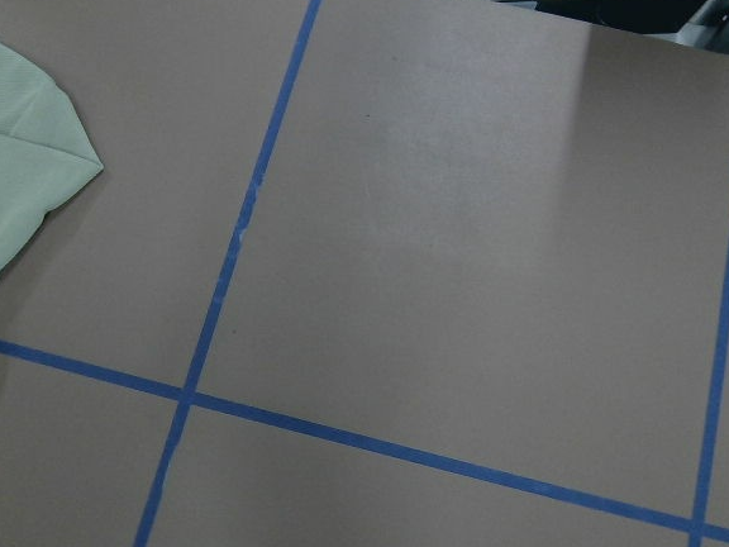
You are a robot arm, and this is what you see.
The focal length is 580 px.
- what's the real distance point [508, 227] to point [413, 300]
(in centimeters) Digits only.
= 10
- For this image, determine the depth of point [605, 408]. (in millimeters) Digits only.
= 459
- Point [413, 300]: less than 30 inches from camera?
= Yes.
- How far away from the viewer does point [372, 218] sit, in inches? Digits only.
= 19
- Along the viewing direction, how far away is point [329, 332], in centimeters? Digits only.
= 47
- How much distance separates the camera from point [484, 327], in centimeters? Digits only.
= 47
